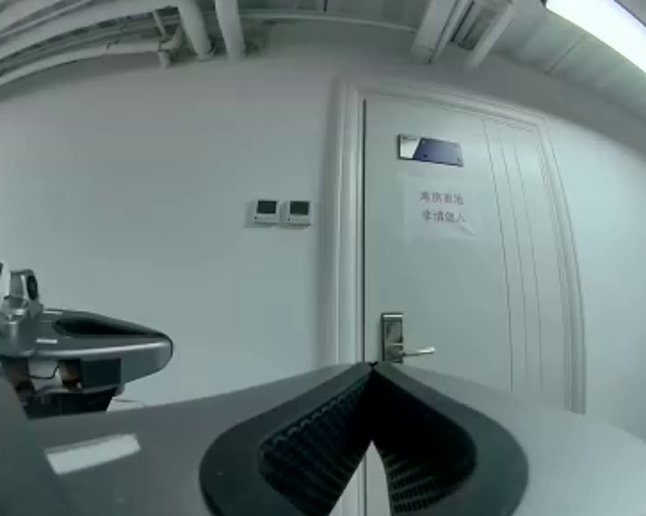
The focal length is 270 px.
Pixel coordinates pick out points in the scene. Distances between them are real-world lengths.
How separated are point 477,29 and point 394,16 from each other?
44.5cm

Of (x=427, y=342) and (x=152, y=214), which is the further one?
(x=152, y=214)

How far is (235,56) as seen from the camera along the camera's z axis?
1006 mm

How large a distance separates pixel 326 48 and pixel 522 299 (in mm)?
1365

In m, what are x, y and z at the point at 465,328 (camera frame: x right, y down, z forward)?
(0.480, 0.252, 0.828)

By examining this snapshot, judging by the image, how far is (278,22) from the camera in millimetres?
1047

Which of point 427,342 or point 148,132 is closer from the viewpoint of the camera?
point 427,342

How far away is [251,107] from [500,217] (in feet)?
3.53

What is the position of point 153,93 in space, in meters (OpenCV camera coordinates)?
(-0.765, -0.686, 0.994)

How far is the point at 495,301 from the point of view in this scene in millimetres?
840

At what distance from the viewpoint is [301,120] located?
958mm

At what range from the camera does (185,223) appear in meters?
0.90

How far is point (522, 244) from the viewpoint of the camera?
873 millimetres

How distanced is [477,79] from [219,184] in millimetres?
1270

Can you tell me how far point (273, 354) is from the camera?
2.709 ft

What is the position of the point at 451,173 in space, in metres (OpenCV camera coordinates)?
(0.486, -0.327, 0.921)

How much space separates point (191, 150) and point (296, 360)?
0.83 metres

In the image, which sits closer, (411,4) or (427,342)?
(427,342)

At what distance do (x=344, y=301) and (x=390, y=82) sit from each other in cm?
92.5

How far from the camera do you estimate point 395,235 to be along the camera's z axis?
0.88m

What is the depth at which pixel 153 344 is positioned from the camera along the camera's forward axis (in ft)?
0.63
